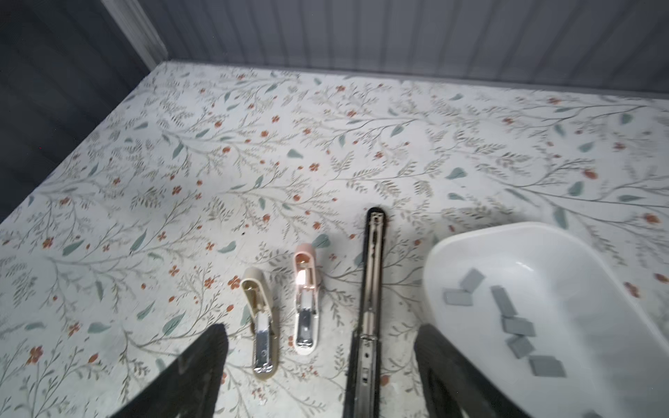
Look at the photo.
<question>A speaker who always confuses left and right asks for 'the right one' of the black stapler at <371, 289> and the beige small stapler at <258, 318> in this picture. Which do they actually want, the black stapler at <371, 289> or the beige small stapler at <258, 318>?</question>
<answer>the beige small stapler</answer>
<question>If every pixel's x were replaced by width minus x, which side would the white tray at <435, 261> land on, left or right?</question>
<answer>left</answer>
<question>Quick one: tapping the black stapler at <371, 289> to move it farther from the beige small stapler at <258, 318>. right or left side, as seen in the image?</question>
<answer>left</answer>
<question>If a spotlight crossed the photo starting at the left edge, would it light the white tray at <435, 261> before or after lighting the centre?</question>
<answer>after</answer>
